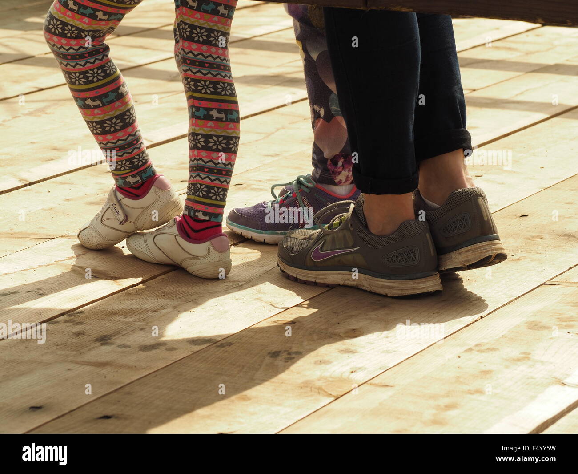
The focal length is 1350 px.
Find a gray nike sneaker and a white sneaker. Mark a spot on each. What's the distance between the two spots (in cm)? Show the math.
Gray nike sneaker: at (361, 254), depth ≈ 205.0 cm
White sneaker: at (183, 251), depth ≈ 215.0 cm
Difference across the image ≈ 27.9 cm
Depth difference = 215.0 − 205.0 = 10.0 cm
Total distance = √(difference across the image² + depth difference²) = √(27.9² + 10.0²) = 29.6 cm
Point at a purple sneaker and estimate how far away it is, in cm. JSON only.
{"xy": [284, 210], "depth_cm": 230.8}
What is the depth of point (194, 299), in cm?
206.7
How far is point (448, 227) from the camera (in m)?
2.025
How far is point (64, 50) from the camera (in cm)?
212.5
